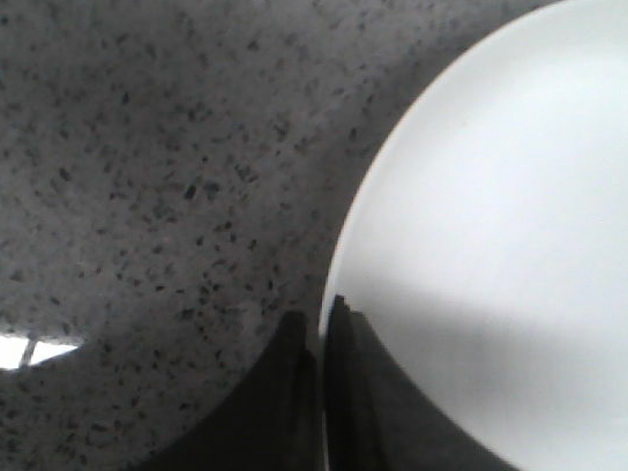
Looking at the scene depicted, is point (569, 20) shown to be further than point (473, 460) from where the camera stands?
Yes

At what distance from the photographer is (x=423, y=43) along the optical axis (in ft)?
0.49

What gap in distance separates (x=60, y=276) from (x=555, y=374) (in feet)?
0.43

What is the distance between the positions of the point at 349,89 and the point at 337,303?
0.182ft

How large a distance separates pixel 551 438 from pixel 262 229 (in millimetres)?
100

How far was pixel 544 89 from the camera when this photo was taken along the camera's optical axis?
0.15 metres

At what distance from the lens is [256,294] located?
139 mm

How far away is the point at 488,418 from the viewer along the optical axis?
15.5 centimetres

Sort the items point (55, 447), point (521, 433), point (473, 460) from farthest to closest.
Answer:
point (521, 433), point (55, 447), point (473, 460)

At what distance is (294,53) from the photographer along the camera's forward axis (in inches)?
5.62

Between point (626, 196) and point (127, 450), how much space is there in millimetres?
148

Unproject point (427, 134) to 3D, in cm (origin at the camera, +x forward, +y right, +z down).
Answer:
(14.4, 2.9, -2.6)

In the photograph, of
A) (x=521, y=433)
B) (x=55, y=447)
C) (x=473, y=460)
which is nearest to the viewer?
(x=473, y=460)

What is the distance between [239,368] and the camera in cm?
13.8

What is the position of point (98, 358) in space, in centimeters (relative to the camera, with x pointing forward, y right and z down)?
(13.2, -4.9, 2.8)

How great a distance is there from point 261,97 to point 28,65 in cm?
5.3

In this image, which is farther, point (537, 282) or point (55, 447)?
point (537, 282)

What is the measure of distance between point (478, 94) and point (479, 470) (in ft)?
0.34

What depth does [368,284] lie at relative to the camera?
0.14 m

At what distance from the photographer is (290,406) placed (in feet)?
0.28

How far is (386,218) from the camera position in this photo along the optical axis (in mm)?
143

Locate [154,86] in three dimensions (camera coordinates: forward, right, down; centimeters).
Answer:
(13.6, -3.8, -3.6)

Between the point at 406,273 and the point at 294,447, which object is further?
the point at 406,273
